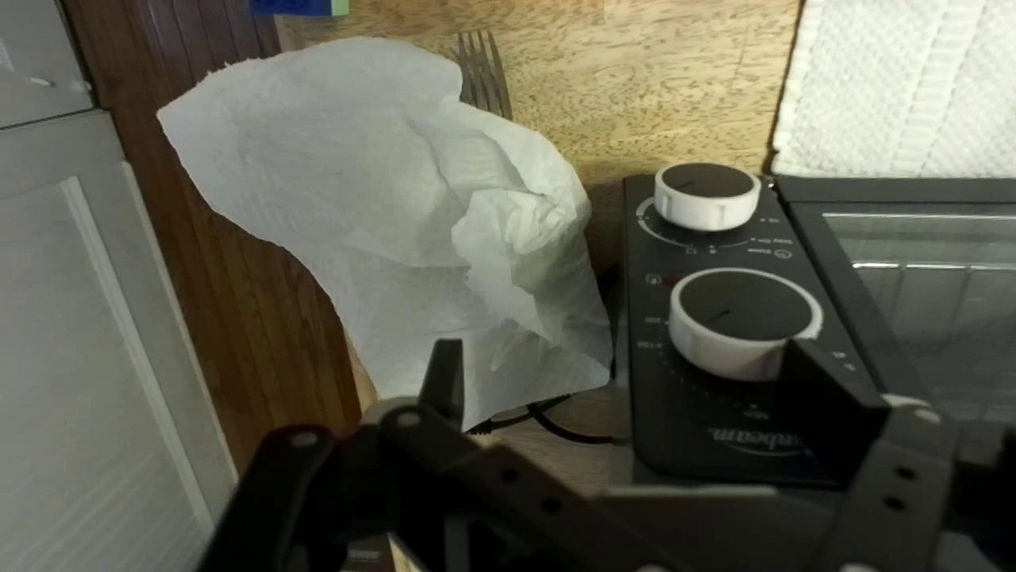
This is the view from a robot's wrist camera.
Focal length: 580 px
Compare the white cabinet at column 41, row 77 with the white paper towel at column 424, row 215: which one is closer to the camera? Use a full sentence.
Of the white cabinet at column 41, row 77 and the white paper towel at column 424, row 215, the camera is closer to the white paper towel.

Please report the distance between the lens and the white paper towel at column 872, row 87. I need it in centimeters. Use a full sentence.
The white paper towel at column 872, row 87 lies at roughly 28.2 cm from the camera.

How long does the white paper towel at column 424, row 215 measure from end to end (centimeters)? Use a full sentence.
The maximum extent of the white paper towel at column 424, row 215 is roughly 23.9 cm.

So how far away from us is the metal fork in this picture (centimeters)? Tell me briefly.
The camera depth at the metal fork is 30.4 cm.

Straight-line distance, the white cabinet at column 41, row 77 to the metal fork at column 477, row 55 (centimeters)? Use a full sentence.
Taking depth into account, the white cabinet at column 41, row 77 and the metal fork at column 477, row 55 are 135.8 cm apart.

